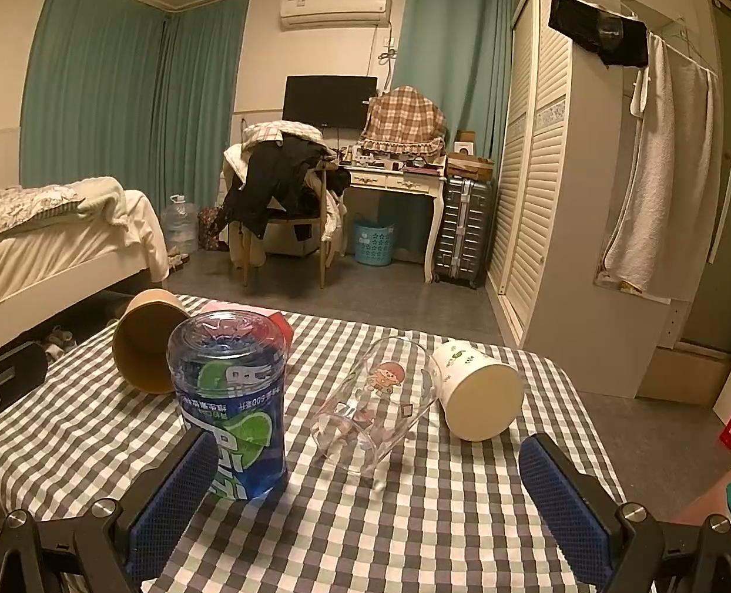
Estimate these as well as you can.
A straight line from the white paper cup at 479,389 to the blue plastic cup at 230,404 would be 0.19 metres long.
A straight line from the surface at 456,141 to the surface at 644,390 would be 2.08 metres long.
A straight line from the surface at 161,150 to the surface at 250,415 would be 3.85 metres long.
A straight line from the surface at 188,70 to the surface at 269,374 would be 3.82 metres long.
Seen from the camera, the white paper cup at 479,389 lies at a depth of 0.27 metres.
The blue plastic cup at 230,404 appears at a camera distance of 0.17 metres.
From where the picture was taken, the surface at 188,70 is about 2.74 metres away.
